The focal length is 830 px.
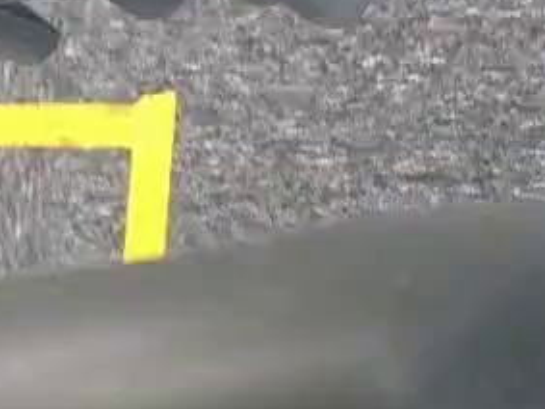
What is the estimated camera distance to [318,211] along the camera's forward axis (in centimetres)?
51.4

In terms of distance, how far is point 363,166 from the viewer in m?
0.51

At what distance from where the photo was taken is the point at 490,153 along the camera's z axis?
48.1 centimetres

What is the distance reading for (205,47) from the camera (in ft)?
1.78

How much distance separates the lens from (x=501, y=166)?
0.48 metres

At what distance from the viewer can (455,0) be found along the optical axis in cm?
48.9

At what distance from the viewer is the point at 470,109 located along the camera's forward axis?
1.592ft

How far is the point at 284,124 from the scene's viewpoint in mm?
524

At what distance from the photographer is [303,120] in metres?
0.52
